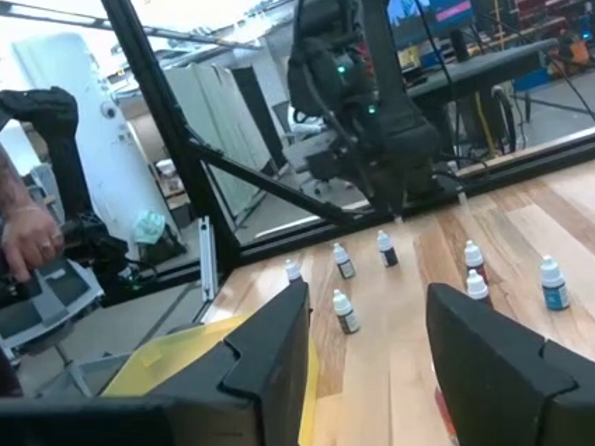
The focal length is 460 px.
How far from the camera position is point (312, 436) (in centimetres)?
35.7

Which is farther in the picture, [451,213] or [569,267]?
[451,213]

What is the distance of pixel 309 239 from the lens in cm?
78.8

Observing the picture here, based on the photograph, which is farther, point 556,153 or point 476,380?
point 556,153

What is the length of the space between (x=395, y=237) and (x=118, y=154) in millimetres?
2887

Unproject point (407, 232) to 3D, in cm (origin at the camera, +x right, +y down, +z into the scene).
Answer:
(17.0, 1.4, 69.2)

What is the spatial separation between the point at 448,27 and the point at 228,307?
3.656 feet

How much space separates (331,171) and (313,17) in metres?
0.175

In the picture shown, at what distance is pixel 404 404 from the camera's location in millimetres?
354

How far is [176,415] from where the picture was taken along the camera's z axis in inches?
1.44

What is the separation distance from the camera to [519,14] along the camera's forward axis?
356.3 centimetres

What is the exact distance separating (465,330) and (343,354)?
386mm

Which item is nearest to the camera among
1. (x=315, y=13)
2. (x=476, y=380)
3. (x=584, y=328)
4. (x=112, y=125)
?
(x=476, y=380)

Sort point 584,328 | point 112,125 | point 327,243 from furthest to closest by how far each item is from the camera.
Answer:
point 112,125 → point 327,243 → point 584,328

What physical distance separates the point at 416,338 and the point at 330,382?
0.301 ft

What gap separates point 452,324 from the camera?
0.086m

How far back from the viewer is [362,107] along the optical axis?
50.3 centimetres

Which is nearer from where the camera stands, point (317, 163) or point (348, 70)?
point (348, 70)

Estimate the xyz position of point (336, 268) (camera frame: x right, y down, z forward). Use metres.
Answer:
(0.057, 0.066, 0.660)

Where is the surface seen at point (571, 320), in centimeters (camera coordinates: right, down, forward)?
(23.7, 8.4, 37.8)

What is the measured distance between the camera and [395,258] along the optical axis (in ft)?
1.984

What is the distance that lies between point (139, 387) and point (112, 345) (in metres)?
1.842

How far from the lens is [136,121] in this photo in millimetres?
3284
